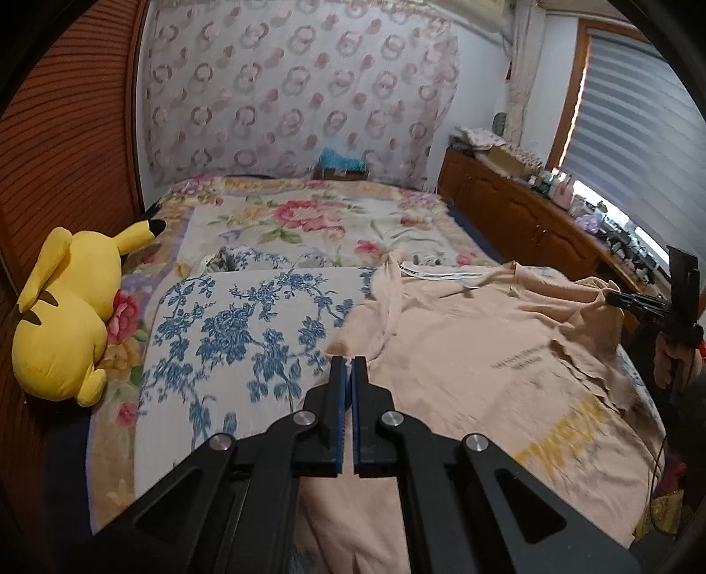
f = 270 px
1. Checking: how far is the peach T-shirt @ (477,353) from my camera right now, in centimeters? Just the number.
24.7
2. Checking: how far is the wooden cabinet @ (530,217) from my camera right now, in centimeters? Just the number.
128.8
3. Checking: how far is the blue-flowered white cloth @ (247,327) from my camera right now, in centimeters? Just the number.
22.8
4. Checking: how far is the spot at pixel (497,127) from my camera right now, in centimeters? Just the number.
173.0
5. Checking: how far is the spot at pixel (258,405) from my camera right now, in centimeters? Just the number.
17.7
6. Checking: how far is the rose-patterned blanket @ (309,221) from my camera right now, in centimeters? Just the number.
95.0
